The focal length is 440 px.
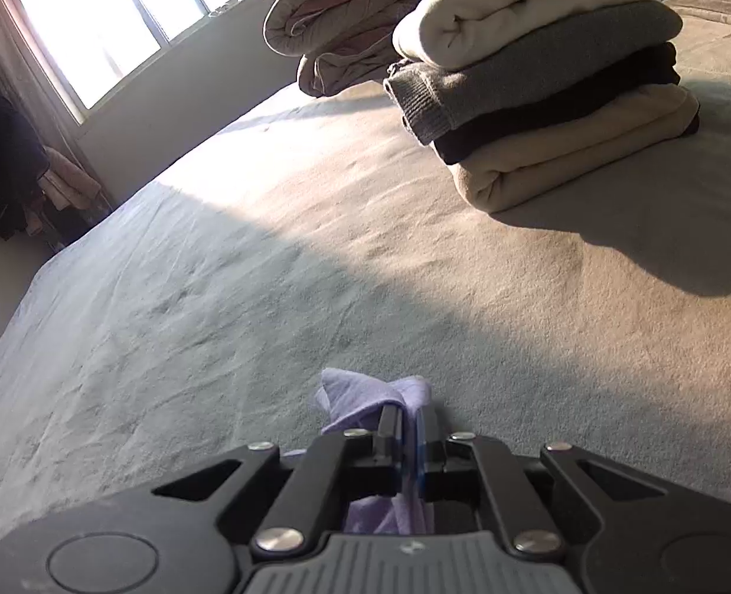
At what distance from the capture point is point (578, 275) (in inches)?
8.24

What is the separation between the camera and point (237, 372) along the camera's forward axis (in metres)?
0.300

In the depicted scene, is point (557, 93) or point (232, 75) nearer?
point (557, 93)

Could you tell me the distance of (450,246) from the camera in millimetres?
281

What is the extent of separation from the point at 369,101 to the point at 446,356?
542mm

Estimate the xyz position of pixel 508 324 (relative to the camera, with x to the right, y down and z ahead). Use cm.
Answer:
(7.1, 1.4, 21.1)

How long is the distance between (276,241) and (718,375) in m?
0.376

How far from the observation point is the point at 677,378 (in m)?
0.141

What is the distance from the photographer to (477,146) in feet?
0.855

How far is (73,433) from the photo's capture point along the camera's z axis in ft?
1.233

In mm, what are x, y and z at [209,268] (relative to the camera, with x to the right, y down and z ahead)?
(-171, -32, 463)

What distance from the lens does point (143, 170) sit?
2296mm

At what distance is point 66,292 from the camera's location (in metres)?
0.921

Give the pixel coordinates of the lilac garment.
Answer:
(353, 400)

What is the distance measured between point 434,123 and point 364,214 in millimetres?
134

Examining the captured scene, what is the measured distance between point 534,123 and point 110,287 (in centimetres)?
69.8

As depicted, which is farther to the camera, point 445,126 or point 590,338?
point 445,126

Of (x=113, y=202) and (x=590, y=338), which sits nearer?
(x=590, y=338)

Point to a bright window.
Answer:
(123, 5)
